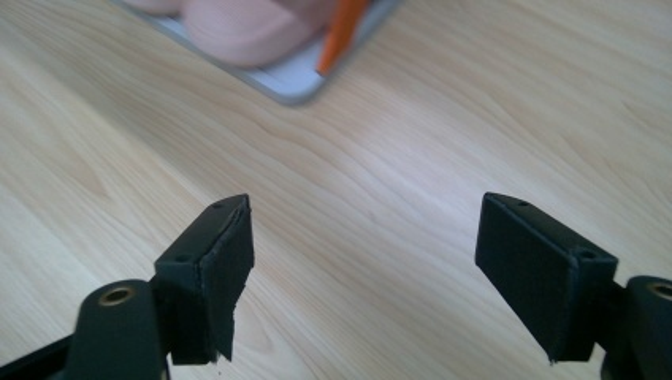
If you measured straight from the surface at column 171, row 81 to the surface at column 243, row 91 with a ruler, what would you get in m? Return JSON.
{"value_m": 0.059}
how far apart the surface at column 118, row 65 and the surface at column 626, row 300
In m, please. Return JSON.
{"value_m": 0.341}
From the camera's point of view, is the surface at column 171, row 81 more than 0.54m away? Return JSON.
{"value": false}
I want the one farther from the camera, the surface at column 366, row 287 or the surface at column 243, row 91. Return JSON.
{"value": "surface at column 243, row 91"}
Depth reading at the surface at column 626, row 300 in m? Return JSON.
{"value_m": 0.067}
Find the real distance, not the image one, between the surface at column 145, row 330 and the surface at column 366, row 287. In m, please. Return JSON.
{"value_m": 0.168}
